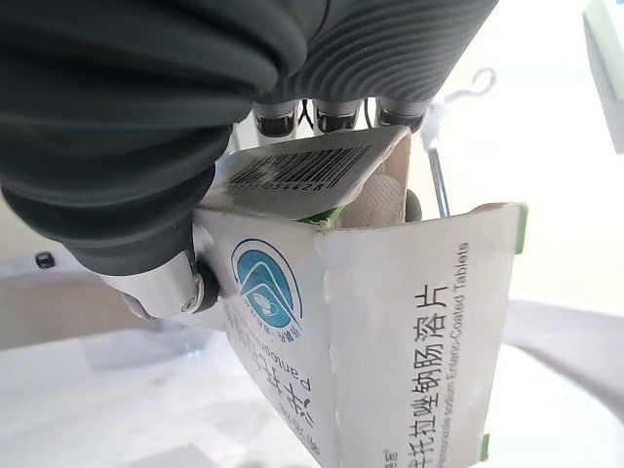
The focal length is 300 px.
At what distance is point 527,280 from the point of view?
47.6 centimetres
